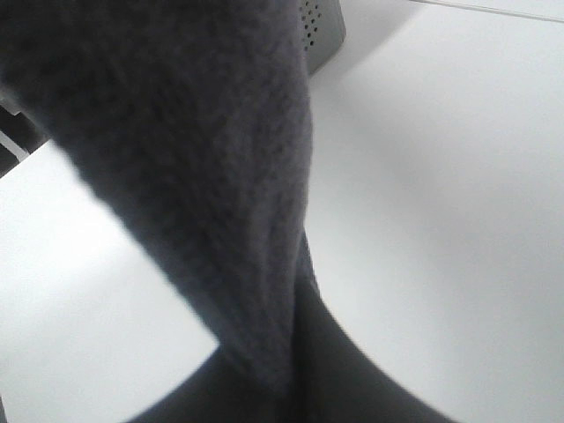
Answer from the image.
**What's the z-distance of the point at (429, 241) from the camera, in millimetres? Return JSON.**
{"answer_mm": 325}

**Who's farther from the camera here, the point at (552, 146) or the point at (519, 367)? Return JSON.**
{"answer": "point at (552, 146)"}

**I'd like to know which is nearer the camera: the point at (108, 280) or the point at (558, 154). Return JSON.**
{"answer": "point at (558, 154)"}

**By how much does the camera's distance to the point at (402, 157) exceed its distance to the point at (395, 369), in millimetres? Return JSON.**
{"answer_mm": 108}

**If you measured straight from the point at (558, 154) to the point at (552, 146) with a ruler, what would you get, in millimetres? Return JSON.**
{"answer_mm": 9}

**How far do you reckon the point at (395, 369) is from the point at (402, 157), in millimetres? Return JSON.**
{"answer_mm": 182}

